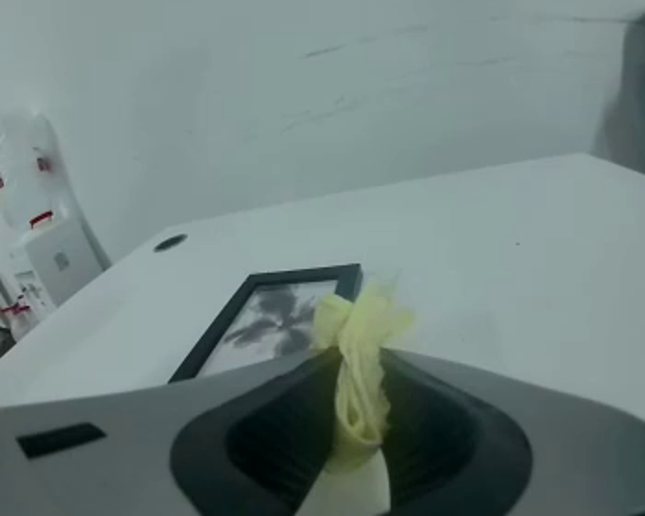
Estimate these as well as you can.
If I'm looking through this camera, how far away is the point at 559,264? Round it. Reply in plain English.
I'd estimate 18 cm.
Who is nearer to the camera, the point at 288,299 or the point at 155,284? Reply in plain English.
the point at 288,299
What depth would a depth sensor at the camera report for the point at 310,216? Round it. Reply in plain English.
Looks like 43 cm.
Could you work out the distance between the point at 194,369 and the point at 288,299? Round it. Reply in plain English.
Close to 9 cm.
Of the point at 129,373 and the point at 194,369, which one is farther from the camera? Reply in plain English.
Looks like the point at 129,373.
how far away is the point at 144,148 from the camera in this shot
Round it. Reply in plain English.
83 cm from the camera.
